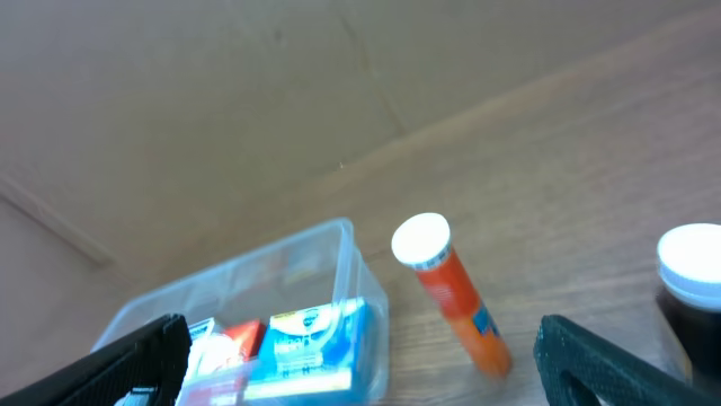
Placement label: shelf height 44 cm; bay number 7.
Estimate how far from the lens the orange tube at column 456, row 296 is. Answer: 21.3 centimetres
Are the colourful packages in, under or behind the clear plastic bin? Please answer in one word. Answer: In
Taking the dark bottle at column 693, row 268 as the reference, how far behind it is the spot at pixel column 316, row 316 in depth? Answer: 20.7 centimetres
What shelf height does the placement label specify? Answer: The label specifies a shelf height of 44 cm.
Is the spot at pixel column 212, row 19 nearer the camera than the spot at pixel column 507, row 147 is? Answer: no
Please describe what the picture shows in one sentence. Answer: Between two dark gripper fingers, a wooden surface is seen holding a clear plastic bin of colourful packages, a red-orange tube with a white cap, and a dark container with a white lid.
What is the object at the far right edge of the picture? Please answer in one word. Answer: Bottle
camera-to-spot at pixel column 264, row 208 minus camera-to-spot at pixel column 515, row 253? Answer: 34.9 centimetres
